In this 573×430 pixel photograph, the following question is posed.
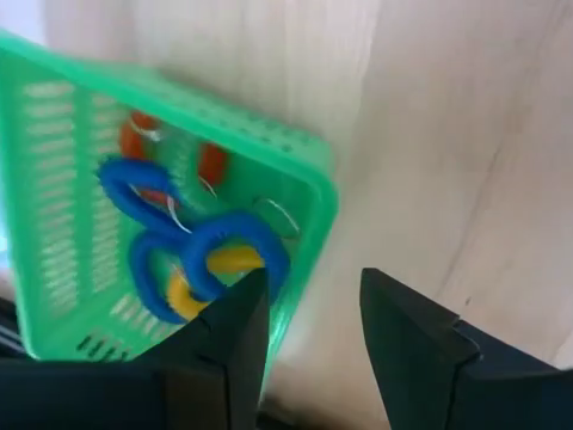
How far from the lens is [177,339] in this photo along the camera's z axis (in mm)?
64

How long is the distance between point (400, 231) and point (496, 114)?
0.052 m

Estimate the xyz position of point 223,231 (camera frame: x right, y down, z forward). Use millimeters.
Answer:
(-25, 6, 150)

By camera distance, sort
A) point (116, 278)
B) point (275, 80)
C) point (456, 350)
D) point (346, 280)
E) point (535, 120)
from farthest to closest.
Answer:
point (116, 278)
point (346, 280)
point (275, 80)
point (535, 120)
point (456, 350)

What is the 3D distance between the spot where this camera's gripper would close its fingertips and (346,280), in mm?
62

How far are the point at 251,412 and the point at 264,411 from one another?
17.1cm

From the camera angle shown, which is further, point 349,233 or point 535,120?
point 349,233

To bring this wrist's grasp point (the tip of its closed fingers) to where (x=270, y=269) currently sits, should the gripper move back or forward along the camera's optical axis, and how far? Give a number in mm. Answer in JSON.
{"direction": "forward", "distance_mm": 34}

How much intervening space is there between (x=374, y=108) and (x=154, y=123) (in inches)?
3.45

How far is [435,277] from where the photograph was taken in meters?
0.153

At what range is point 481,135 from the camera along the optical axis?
0.125 metres

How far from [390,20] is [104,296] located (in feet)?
0.560

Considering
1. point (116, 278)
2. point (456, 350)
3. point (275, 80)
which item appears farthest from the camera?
point (116, 278)

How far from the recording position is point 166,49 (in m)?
0.151

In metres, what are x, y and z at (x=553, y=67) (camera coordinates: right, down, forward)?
(0.076, -0.042, 0.111)

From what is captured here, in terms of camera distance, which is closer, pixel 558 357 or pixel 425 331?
pixel 425 331

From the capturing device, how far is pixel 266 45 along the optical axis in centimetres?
13.7

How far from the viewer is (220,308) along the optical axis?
7.8 cm

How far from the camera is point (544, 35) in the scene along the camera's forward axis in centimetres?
10.9

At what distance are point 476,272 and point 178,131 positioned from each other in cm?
12.9

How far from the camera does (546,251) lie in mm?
134

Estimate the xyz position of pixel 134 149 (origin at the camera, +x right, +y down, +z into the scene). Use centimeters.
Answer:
(-6.4, -2.7, 16.0)

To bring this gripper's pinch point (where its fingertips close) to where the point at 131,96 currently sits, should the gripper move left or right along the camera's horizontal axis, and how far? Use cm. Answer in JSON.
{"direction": "left", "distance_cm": 4.9}

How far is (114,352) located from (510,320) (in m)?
0.174

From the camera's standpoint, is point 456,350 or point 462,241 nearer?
point 456,350

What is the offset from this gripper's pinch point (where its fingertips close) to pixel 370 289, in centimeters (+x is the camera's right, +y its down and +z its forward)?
(1.3, -0.2, -1.4)

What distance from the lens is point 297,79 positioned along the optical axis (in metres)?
0.138
